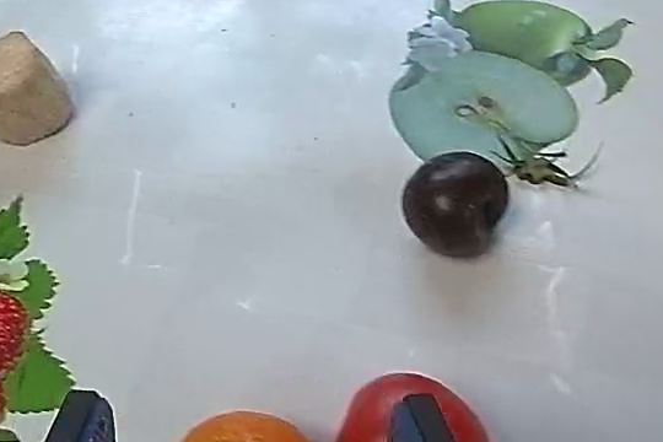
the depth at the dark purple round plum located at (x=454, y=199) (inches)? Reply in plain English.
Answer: The depth of the dark purple round plum located at (x=454, y=199) is 7.5 in.
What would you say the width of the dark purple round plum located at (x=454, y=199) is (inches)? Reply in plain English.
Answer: A grasp on the dark purple round plum located at (x=454, y=199) requires a jaw opening of about 1.0 in.
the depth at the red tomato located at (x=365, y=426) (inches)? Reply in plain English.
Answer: From the lens, the red tomato located at (x=365, y=426) is about 6.0 in away.
